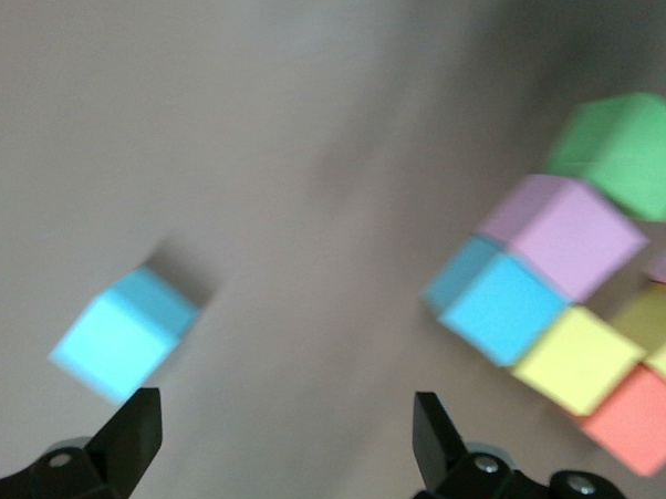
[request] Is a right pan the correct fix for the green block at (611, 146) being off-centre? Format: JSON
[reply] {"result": "yes"}
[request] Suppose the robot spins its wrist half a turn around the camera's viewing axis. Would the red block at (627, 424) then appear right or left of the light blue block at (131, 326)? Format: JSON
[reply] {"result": "left"}
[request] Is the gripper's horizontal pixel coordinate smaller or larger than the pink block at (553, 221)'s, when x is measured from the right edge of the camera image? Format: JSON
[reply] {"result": "larger"}
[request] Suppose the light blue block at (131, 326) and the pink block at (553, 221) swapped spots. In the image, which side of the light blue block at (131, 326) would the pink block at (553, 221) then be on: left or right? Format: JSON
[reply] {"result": "left"}
